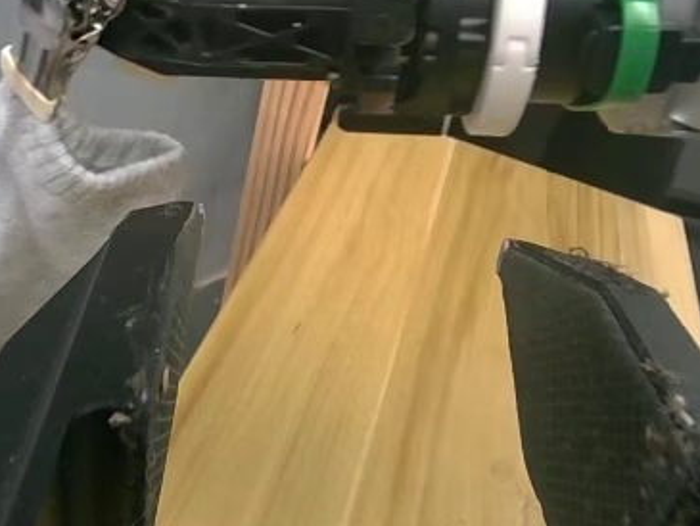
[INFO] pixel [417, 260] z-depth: 514 mm
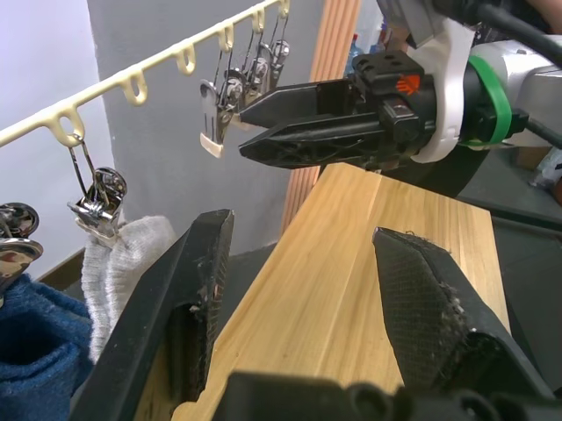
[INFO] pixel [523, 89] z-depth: 186 mm
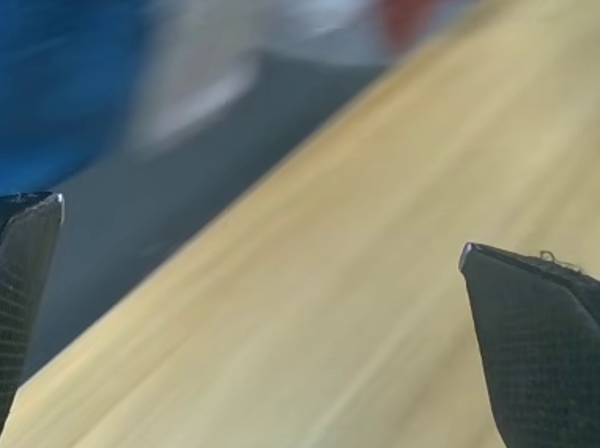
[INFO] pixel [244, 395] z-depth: 299 mm
